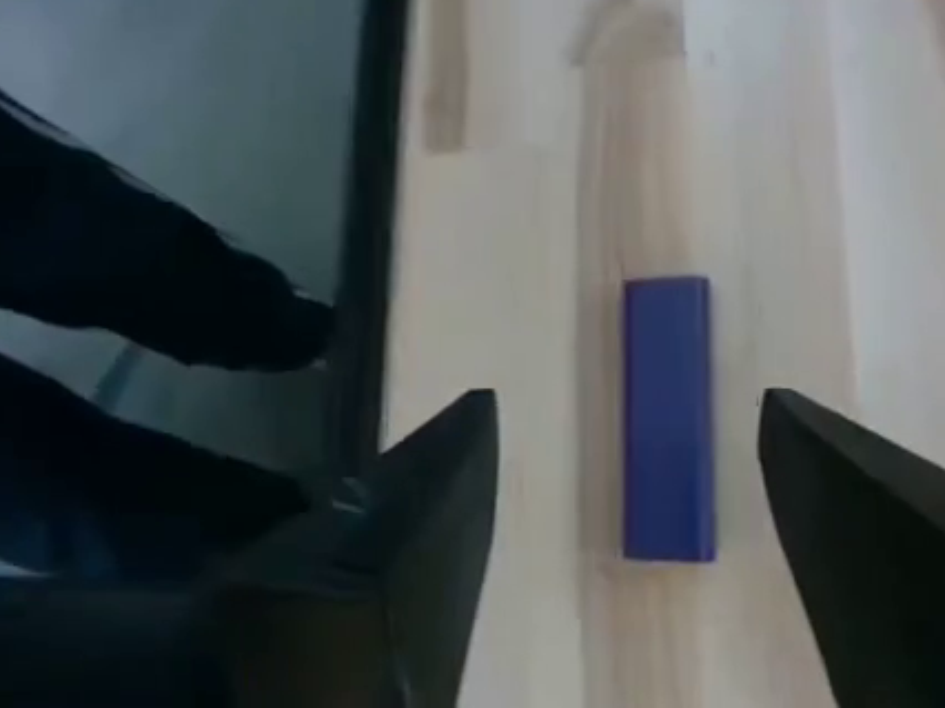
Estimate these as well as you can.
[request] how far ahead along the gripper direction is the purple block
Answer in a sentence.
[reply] Projected onto the approach axis, the distance from the fingertips to the purple block comes to 77 mm.
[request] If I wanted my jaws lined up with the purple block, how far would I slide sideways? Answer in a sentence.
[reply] Laterally, the purple block lies away from the gripper tips by 13 mm to the right.
